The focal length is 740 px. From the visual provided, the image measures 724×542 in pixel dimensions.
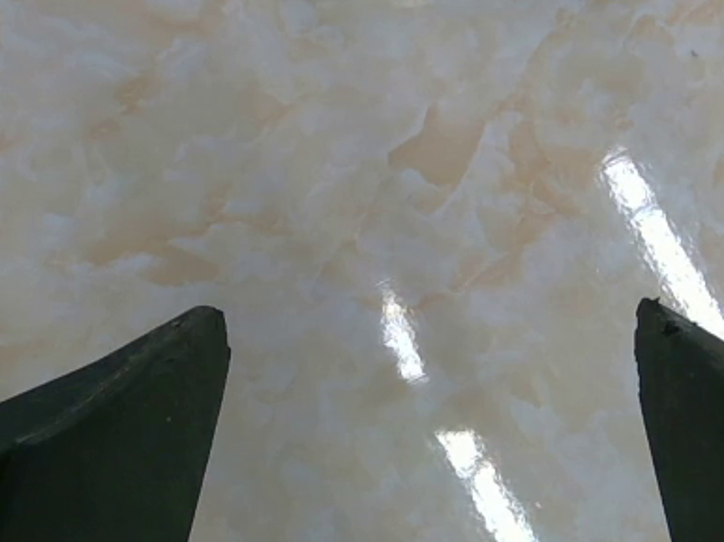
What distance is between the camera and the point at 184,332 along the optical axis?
130 millimetres

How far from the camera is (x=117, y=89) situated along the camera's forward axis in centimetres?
29.5

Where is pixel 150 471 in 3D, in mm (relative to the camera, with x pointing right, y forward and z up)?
(-32, 115, -30)

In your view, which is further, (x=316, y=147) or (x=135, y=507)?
(x=316, y=147)

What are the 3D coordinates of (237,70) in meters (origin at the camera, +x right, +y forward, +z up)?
(-0.050, 0.297, 0.081)

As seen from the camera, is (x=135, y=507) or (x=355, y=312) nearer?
(x=135, y=507)

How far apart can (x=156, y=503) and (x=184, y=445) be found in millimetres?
13

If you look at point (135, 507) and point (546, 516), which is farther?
point (546, 516)

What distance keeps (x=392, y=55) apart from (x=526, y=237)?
9.3 centimetres

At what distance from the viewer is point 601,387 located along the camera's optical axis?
0.954 ft

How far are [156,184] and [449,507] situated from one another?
170 mm

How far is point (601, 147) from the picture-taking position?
0.974ft

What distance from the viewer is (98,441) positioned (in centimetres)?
9.8

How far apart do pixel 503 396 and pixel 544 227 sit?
2.75 inches

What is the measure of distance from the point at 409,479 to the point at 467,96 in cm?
15.5

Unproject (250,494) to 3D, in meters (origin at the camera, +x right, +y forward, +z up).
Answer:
(-0.042, 0.287, -0.084)

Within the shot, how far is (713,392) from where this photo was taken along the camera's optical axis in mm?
102

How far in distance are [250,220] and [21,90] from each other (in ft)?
0.34

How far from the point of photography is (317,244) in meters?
0.29

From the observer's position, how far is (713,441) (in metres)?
0.10

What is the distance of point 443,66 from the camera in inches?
11.73
